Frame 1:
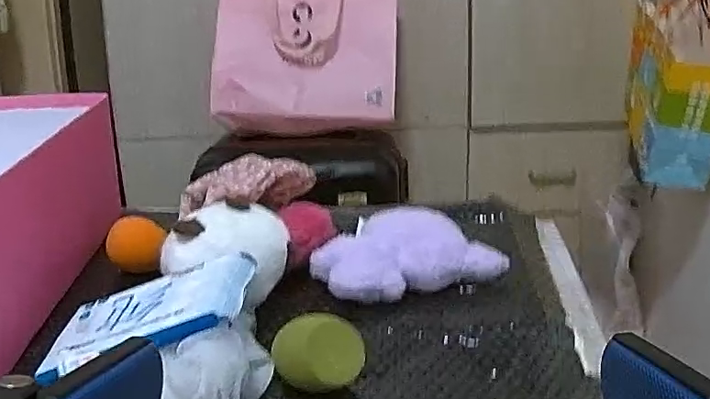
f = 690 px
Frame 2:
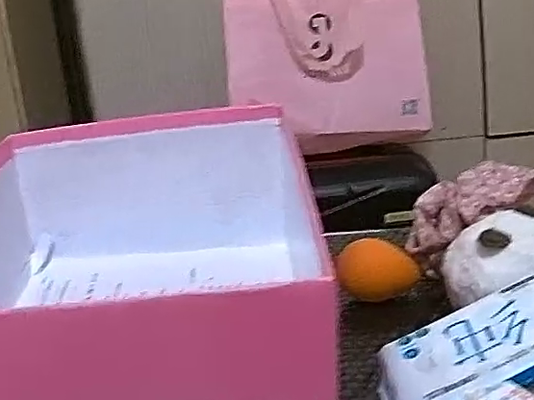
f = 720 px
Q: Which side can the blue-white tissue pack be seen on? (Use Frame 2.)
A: right
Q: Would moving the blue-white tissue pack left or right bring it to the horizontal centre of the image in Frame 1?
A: right
